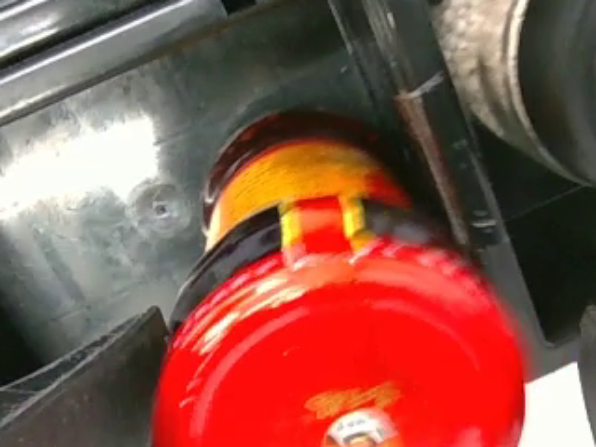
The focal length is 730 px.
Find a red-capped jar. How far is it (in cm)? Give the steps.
Pixel: (339, 397)
Edges: (177, 305), (521, 396)
Span in the image = √((521 - 177)² + (396 - 305)²) = 356 px
Real span ≈ 6.3 cm
Depth = focal length · real span / span in the image = 730 · 6.3 / 356 = 12.9 cm
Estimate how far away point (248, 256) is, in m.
0.126
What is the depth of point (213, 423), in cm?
11.9
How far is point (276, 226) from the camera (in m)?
0.132
